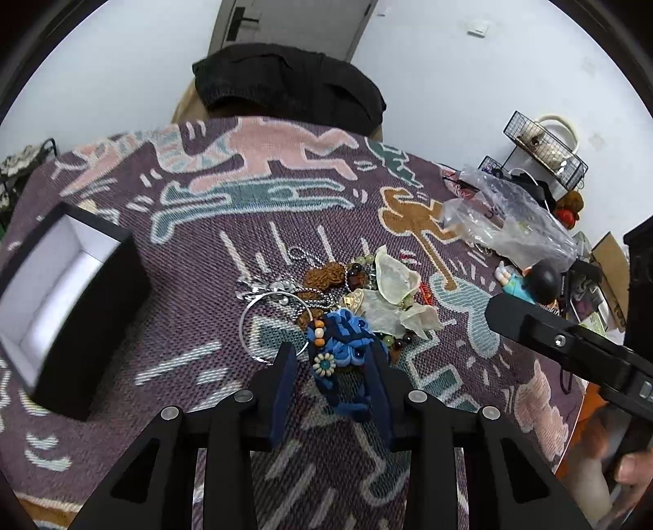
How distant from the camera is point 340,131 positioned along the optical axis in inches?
14.68

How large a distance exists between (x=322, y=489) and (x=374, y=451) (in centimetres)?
4.4

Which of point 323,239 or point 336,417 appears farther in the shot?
point 323,239

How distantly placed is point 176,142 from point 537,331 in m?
0.412

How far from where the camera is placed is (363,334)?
0.157 meters

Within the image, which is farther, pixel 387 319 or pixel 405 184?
pixel 405 184

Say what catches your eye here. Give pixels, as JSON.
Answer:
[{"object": "blue knotted bracelet", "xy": [340, 347]}]

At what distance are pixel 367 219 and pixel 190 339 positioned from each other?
225 mm

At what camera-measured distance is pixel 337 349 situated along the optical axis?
5.94 inches

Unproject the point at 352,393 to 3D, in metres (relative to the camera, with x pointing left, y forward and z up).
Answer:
(-0.017, 0.162, -0.076)

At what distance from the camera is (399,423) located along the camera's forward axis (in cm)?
6.9

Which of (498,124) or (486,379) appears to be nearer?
(486,379)

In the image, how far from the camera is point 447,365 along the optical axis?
7.83 inches

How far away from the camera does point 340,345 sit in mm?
152

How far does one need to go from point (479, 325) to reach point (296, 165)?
1.021ft

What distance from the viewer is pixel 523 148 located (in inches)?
20.02

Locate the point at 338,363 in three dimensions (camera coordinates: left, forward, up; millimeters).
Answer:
(-6, 148, -49)

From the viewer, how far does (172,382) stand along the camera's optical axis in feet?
0.416
